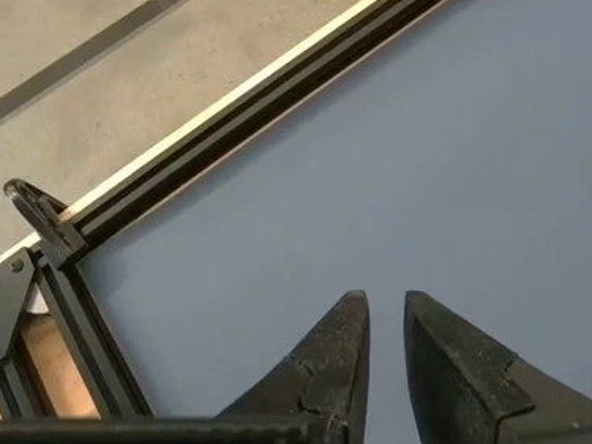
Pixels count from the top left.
**Along the viewing direction, how far away is point column 494, row 116? Answer in centimetres.**
33.8 centimetres.

**What's the depth to point column 251, row 228? Answer in centimetres.**
35.6 centimetres.

**What's the distance from my viewpoint to point column 266, row 177? Answer in centimetres.**
36.6 centimetres.

**Estimate, in the real 3D scene, the distance from point column 355, row 52 to point column 357, row 245. Answer in centimetres.**
14.7 centimetres.

**Please give distance of point column 251, row 228 from point column 206, row 154. Answer in centimetres.**
6.5 centimetres.

**Work out how far point column 231, row 101 is from point column 494, row 116. Answer in centimetres.**
18.7 centimetres.

**Quick one: depth of point column 206, row 154? Answer in centimetres.**
37.2 centimetres.

